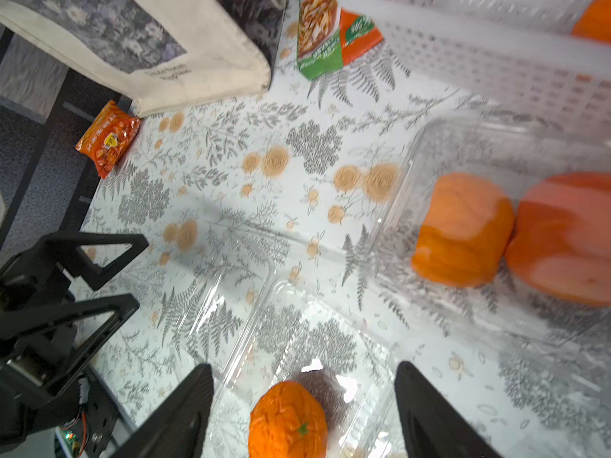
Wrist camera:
1. Compare the depth of the spot at pixel x=470, y=96 and the spot at pixel x=71, y=376. Which is farther?
The spot at pixel x=470, y=96, I'd say.
2. Measure the spot at pixel x=142, y=280 to the spot at pixel x=71, y=376, straight line. Measure in millimeters.
About 247 millimetres apart.
3. I want to know how far the spot at pixel x=385, y=264 is from the camera. Measure in millimeters.
It's 244 millimetres away.
4. Please report the distance between the lens and the spot at pixel x=67, y=366. Measure in millimeters.
Somewhere near 175 millimetres.
5. Say the depth of the spot at pixel x=142, y=280. Measure in millimeters.
About 406 millimetres from the camera.
6. What is the distance between the camera and the spot at pixel x=535, y=253 in millimeters?
Estimated at 154 millimetres.
7. What distance separates the spot at pixel x=470, y=96 from the spot at pixel x=226, y=333 in millimeters?
My estimate is 348 millimetres.
8. Could you tell me how far apart the spot at pixel x=535, y=253 and the spot at pixel x=67, y=366 really are in millimeters?
Estimated: 313 millimetres.
